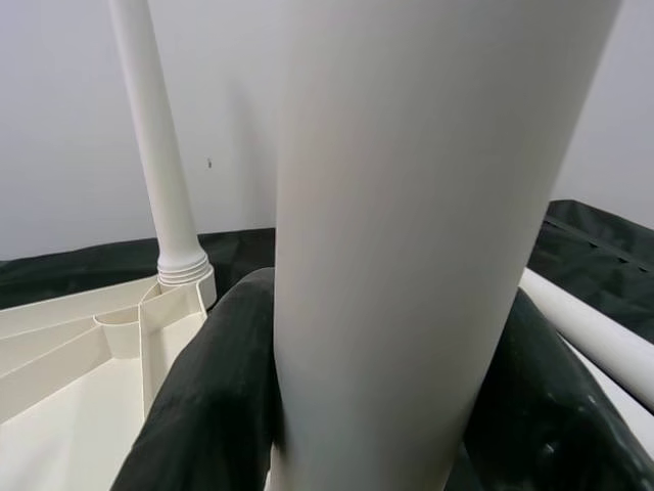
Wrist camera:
Now find how far the spot at pixel [505, 384] is from the spot at pixel [618, 319]. I need it in cm. Return JSON. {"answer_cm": 42.2}
What's the camera's distance to the spot at pixel [627, 381]? I need it in cm. Return JSON. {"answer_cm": 27.9}
Please tell me the depth of the spot at pixel [384, 454] as seen from the camera. I need it in cm. Return JSON. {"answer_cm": 6.0}
The spot at pixel [75, 276]: more than 130 centimetres from the lens or not? Return JSON. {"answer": false}
How far apart are the spot at pixel [627, 381] and the spot at pixel [75, 276] in real space, point to point? I need it in cm. Return JSON. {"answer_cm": 60.9}
What's the distance from my viewpoint to the spot at pixel [13, 270]? I need it in cm. Return JSON. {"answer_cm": 57.3}
I'd like to know the distance between the spot at pixel [483, 474] and the spot at pixel [13, 270]. I need it in cm. Return JSON. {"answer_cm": 69.0}
